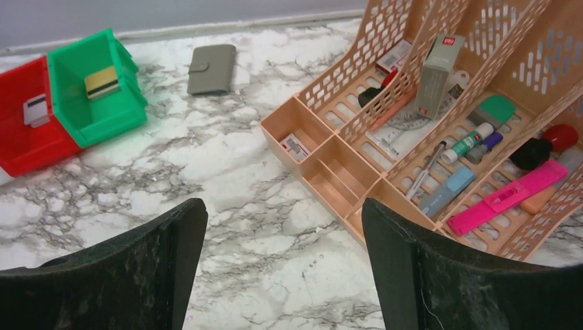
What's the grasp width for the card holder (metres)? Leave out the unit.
0.081

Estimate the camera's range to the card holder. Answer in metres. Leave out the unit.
0.540

